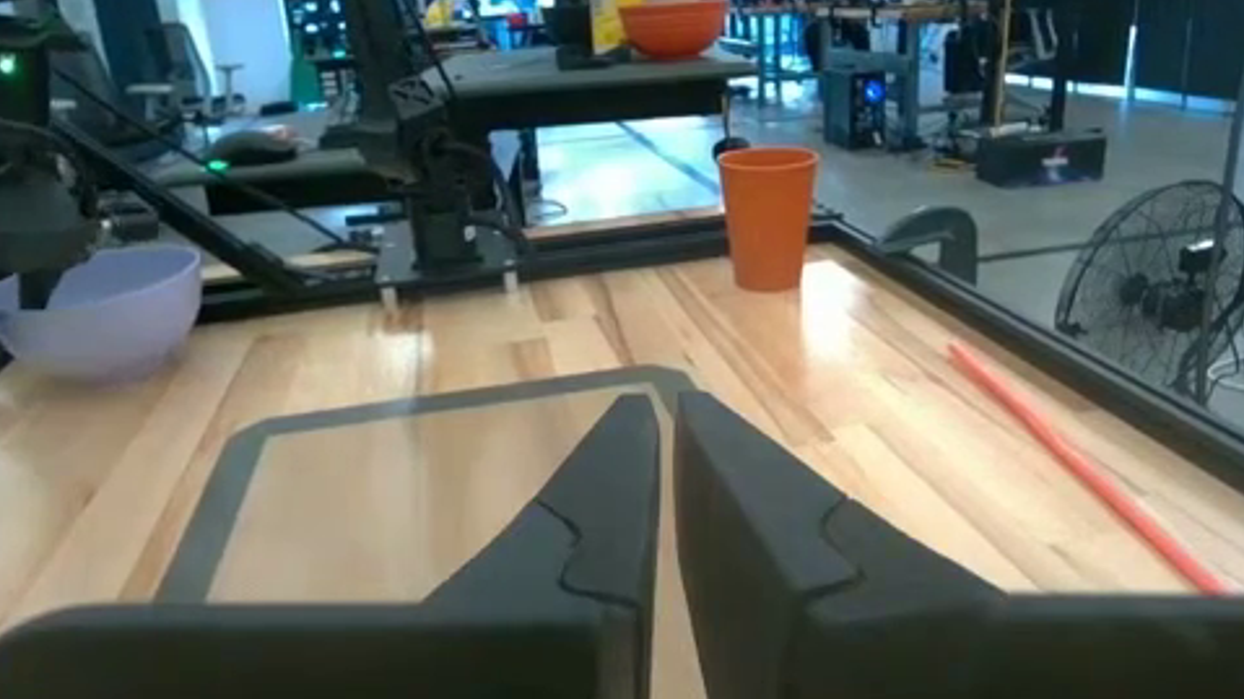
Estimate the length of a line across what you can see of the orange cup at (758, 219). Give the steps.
Actual size ≈ 6.5 cm
Opposite edges: (728, 219), (808, 219)
Size in pixels = 808 - 728 = 80 px
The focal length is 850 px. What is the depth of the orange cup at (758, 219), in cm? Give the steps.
Distance from the camera = focal length * actual size / size in pixels = 850 * 6.5 / 80 = 69.1 cm
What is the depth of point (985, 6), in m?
4.76
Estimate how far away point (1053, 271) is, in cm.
314.6
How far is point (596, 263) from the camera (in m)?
0.79
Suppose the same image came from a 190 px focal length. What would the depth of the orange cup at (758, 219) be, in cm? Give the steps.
Distance from the camera = focal length * actual size / size in pixels = 190 * 6.5 / 80 = 15.4 cm
